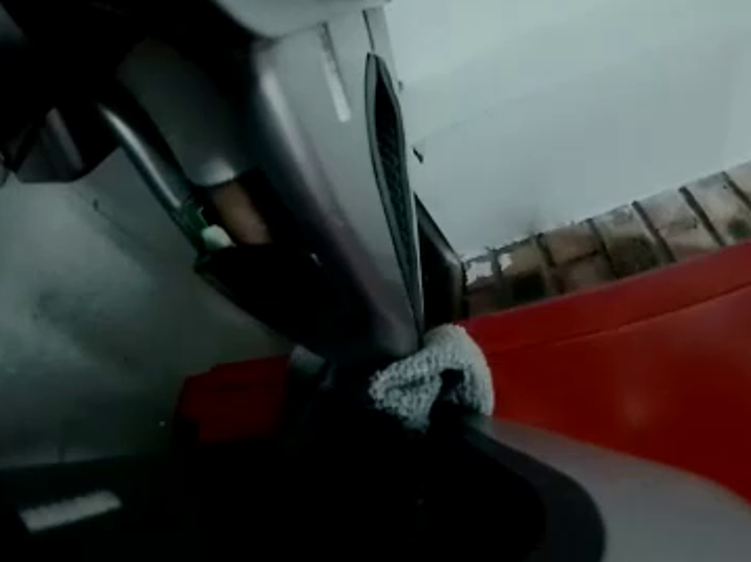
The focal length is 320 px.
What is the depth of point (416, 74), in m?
0.387
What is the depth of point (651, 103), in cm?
25.5
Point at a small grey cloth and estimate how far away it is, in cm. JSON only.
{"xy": [428, 372], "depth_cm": 7.9}
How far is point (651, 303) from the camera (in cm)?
9.1
